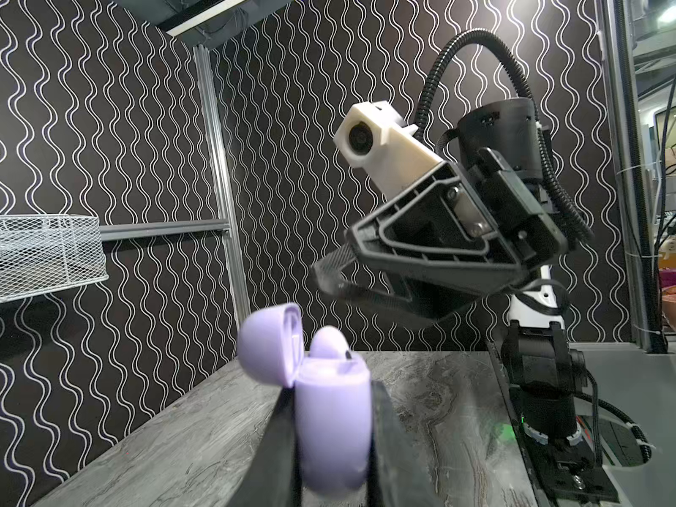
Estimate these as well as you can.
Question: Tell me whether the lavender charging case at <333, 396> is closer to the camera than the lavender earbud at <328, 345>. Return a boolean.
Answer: True

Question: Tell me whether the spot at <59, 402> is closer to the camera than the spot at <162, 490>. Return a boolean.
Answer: False

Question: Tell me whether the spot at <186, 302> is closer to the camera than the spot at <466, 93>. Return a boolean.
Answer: False

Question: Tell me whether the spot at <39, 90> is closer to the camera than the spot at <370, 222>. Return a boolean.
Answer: False

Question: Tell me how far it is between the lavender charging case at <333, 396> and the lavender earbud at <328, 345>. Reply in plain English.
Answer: Roughly 0.9 inches in a straight line.

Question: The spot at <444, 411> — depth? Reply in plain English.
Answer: Its depth is about 20.0 inches.

